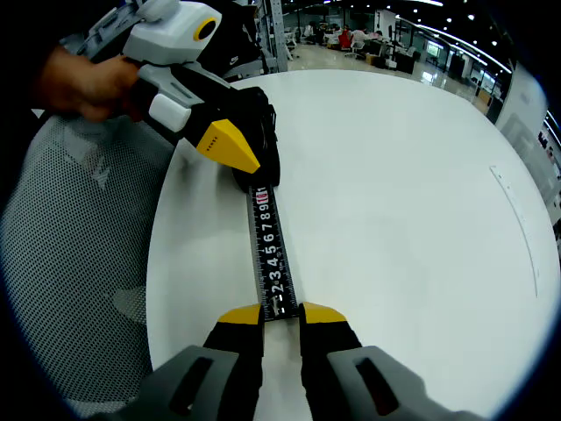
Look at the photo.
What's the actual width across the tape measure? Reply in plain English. Edge to edge, the tape measure spans 23 mm.
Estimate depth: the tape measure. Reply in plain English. In this image, the depth of the tape measure is roughly 111 mm.
